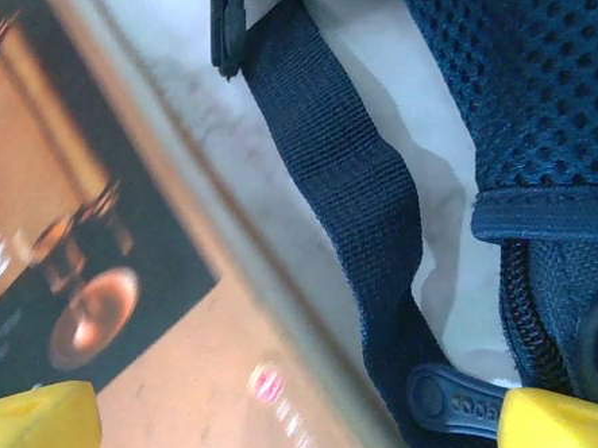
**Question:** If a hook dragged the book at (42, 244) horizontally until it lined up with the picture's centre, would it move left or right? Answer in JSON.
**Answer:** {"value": "right"}

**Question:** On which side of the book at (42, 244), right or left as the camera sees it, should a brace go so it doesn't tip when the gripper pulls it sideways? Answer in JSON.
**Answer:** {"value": "right"}

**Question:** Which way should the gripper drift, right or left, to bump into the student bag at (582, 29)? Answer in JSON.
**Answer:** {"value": "right"}

